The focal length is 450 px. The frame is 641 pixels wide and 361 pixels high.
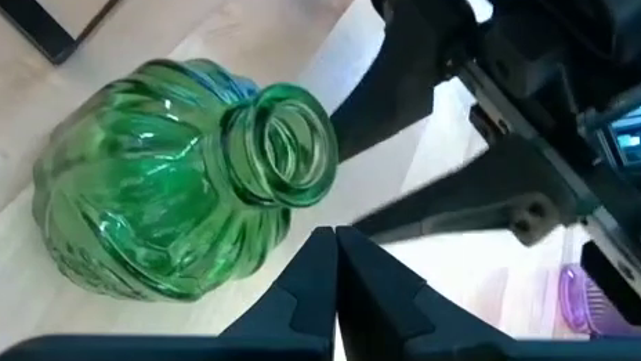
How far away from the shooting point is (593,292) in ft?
1.364

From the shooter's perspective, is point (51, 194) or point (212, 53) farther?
point (212, 53)

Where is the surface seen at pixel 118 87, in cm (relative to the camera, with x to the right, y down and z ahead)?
(-5.5, -2.5, 11.6)

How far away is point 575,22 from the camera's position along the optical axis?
0.135 m

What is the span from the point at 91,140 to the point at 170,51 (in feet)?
0.219

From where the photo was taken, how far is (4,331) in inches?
4.44

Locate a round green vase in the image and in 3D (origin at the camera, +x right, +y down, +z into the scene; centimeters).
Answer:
[170, 183], at (-3.6, 0.1, 10.6)

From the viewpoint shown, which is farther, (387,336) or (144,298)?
(144,298)

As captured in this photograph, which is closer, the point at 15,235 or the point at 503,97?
the point at 15,235

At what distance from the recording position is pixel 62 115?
0.131 meters

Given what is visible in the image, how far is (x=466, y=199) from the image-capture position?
0.491 feet

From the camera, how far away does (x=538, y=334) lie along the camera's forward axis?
378mm

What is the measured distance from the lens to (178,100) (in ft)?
0.371

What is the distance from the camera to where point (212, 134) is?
4.34 inches

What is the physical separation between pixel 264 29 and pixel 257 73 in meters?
0.024

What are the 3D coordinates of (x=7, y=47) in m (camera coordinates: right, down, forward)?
(-0.091, -0.039, 0.122)

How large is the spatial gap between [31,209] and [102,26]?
0.213ft

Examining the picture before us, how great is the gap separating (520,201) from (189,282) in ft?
0.338
